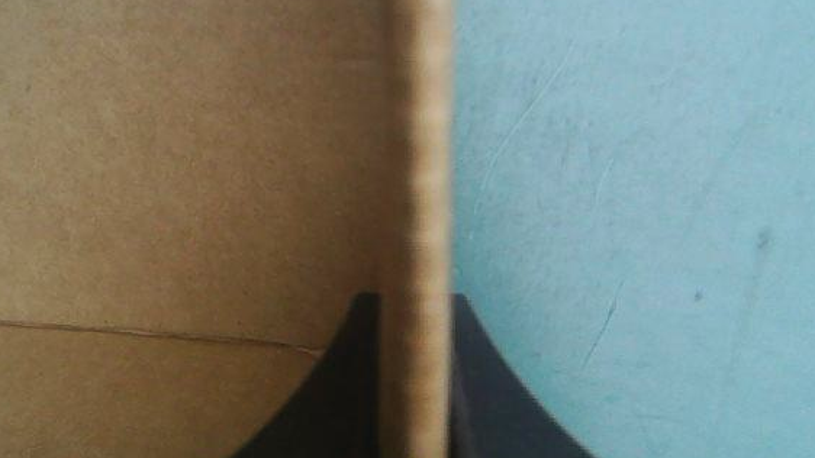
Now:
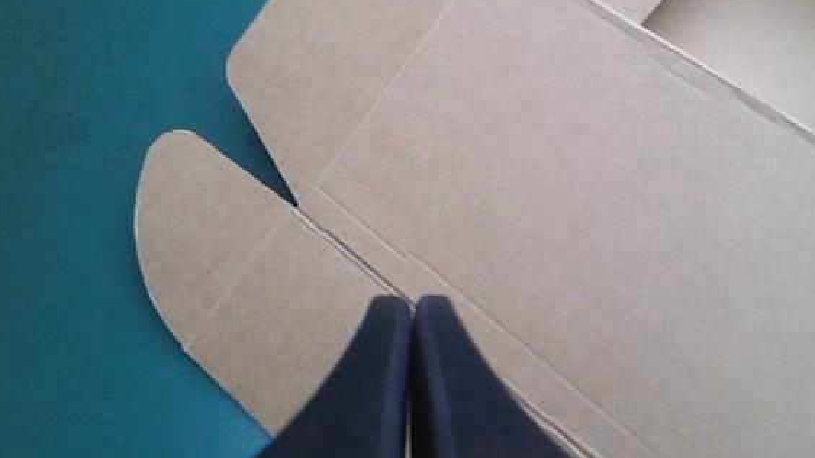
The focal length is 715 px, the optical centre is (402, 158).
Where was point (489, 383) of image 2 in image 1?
on the gripper
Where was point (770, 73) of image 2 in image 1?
out of view
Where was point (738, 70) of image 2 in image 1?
out of view
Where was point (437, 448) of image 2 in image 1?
on the gripper
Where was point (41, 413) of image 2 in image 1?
out of view
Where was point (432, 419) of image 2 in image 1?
on the gripper
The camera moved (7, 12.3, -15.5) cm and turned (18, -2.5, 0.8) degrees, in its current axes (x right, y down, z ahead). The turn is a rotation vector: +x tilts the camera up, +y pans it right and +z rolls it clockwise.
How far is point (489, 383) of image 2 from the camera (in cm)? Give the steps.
Match in image 1: it moves with the camera, so can't triangulate
Depth by eye ≈ 9.0 cm
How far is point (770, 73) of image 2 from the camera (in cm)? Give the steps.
Match in image 1: out of view, so can't triangulate
Depth by eye ≈ 44.7 cm
